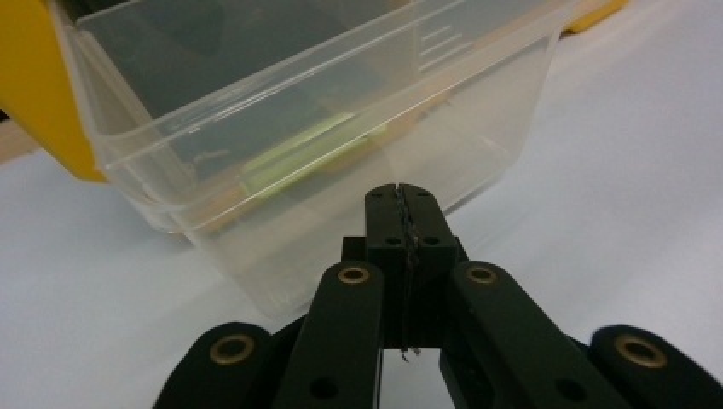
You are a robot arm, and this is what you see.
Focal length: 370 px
How much distance separates the camera from the surface at (652, 63)? 0.211 metres.
In terms of distance to the camera, which is greater: the surface at (660, 302) or the surface at (16, 207)? The surface at (16, 207).
What's the z-distance of the surface at (568, 133) from the camera? 0.187 metres.
Which one is closer up, the surface at (36, 41) or the surface at (570, 94)? The surface at (36, 41).
In this picture, how far from the camera is the surface at (372, 270)? 0.074 metres.
Work out how far the surface at (660, 302) is from the surface at (652, 63). 0.153 metres.
